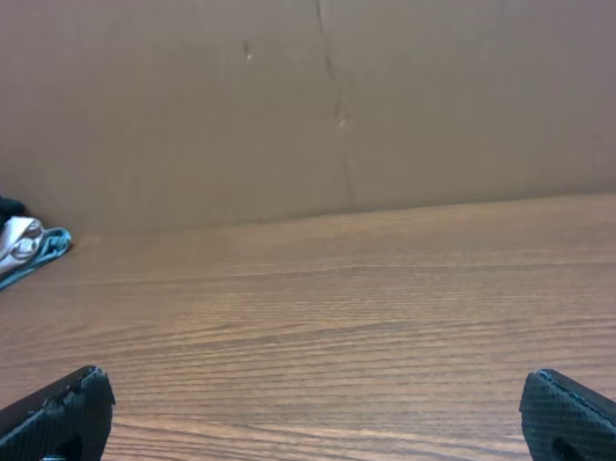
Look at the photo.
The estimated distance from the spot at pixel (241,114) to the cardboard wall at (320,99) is 112 millimeters.
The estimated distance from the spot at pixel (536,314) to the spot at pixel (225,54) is 470 millimeters.
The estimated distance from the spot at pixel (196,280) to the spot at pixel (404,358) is 294 millimeters.
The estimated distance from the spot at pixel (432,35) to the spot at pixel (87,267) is 570 millimeters.
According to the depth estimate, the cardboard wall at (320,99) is 579 millimeters from the camera.
